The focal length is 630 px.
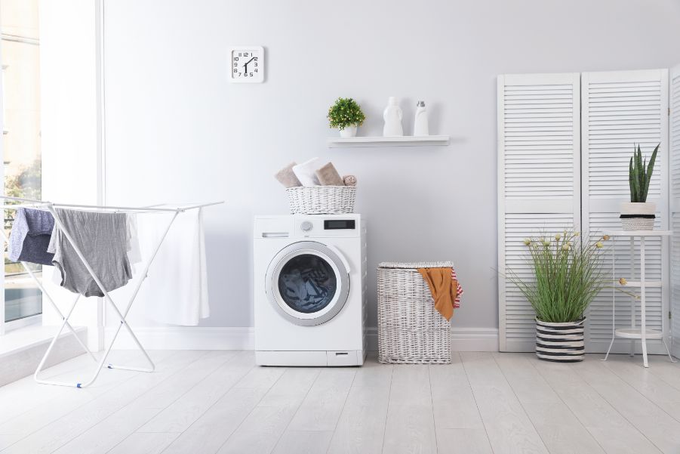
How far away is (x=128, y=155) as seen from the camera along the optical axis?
12.9 ft

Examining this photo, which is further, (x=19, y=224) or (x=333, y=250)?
(x=333, y=250)

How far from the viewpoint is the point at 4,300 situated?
353 cm

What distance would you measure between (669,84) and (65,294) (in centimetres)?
374

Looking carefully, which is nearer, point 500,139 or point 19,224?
point 19,224

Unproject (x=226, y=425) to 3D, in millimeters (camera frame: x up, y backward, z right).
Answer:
(-742, -2357, -426)

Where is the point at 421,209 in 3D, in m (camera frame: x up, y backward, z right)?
(0.10, -3.78, 0.49)

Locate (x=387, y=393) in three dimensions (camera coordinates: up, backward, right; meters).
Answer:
(-0.74, -2.81, 0.21)

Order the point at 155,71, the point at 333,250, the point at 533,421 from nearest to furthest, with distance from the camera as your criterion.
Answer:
1. the point at 533,421
2. the point at 333,250
3. the point at 155,71

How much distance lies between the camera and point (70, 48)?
3.88 meters

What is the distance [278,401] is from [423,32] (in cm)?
231

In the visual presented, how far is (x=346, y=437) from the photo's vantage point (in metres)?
2.22

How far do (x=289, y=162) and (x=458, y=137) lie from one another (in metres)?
1.02

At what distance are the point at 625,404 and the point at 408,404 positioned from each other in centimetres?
89

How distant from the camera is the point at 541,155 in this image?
3.69 metres

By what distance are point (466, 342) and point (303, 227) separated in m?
1.24

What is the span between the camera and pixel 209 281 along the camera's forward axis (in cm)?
388

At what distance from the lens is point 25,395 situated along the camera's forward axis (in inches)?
111

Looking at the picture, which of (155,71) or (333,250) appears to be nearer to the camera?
(333,250)

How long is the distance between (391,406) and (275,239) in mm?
1145

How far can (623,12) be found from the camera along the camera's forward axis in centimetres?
367

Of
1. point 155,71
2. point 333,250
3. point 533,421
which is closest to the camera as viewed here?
point 533,421

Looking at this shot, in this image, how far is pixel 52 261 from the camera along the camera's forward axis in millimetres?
2750
